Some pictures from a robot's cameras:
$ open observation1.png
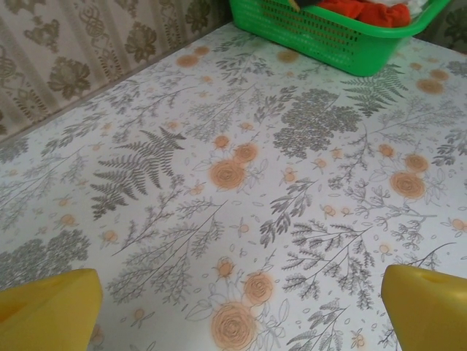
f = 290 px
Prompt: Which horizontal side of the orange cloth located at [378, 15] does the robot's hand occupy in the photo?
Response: left

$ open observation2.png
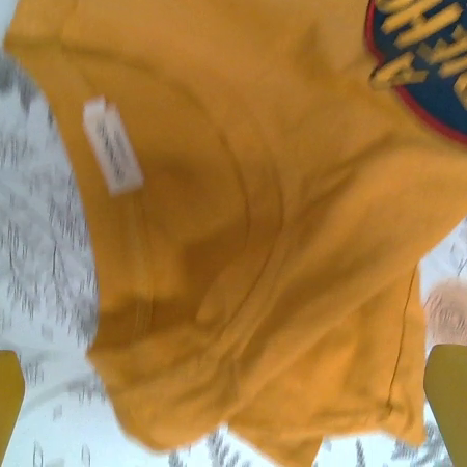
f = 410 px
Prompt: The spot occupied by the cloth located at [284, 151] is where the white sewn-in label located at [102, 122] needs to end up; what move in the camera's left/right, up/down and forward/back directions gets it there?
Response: 90 millimeters right, 13 millimeters down, 5 millimeters forward

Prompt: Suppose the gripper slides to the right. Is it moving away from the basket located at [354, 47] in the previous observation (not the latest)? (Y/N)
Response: N

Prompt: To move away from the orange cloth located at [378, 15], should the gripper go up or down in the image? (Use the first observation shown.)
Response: down

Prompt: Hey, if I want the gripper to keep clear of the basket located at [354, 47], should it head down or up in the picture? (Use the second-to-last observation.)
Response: down

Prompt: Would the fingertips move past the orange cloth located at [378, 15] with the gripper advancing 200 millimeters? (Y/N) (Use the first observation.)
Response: N

